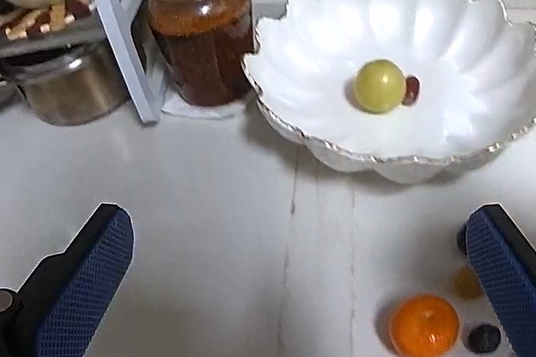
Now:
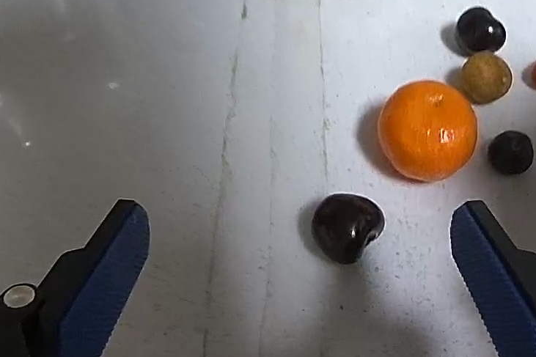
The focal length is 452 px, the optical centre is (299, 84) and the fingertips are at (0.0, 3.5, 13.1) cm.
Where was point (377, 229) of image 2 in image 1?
out of view
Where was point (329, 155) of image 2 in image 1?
[354, 337]
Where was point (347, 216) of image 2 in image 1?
out of view
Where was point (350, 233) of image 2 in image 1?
out of view
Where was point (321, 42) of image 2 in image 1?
[353, 243]
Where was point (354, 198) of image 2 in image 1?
out of view
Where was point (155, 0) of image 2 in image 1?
[217, 185]
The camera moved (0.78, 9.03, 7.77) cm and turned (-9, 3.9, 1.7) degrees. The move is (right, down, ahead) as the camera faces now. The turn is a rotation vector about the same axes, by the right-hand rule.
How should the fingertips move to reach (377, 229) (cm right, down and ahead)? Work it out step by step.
Same point in image 1: out of view, so can't triangulate
Depth by eye ≈ 17.0 cm
Right of the camera ≈ 3.1 cm
Down from the camera ≈ 5.7 cm
Offset = (right, down, depth) − fingertips = (3.1, 5.7, 17.0) − (0.0, 3.5, 13.1) = (3.1, 2.2, 3.9) cm
Would closing now pinch that exact spot? no
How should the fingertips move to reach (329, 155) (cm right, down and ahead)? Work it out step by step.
Same point in image 1: (354, 337)
Lens distortion: too large to triangulate
Depth by eye ≈ 21.3 cm
Right of the camera = (x − centre x) × depth / focal length = (329 − 299) × 21.3 / 452 = 1.4 cm
Down from the camera = (y − centre y) × depth / focal length = (155 − 84) × 21.3 / 452 = 3.3 cm
Offset = (right, down, depth) − fingertips = (1.4, 3.3, 21.3) − (0.0, 3.5, 13.1) = (1.4, -0.2, 8.2) cm
Would closing now pinch that exact spot? no
